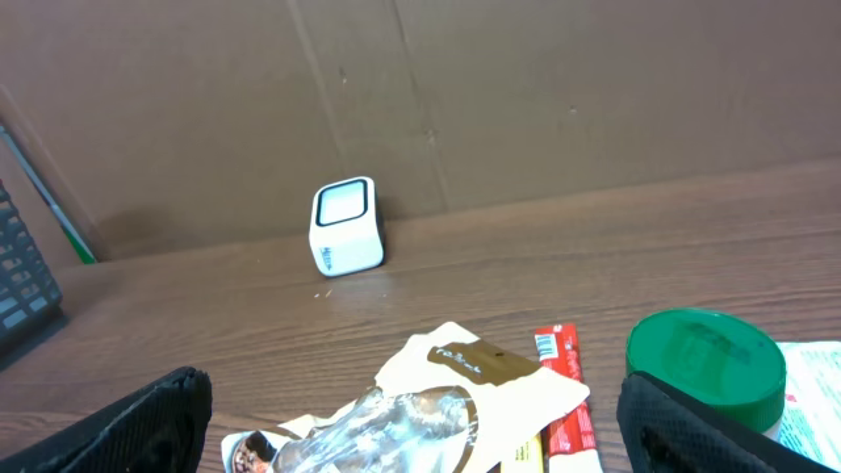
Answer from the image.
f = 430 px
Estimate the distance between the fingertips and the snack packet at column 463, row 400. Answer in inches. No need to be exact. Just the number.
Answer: 8
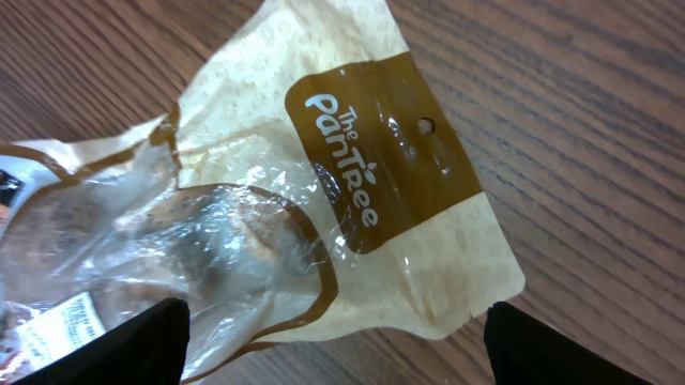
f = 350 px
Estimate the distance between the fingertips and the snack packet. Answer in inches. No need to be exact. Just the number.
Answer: 2
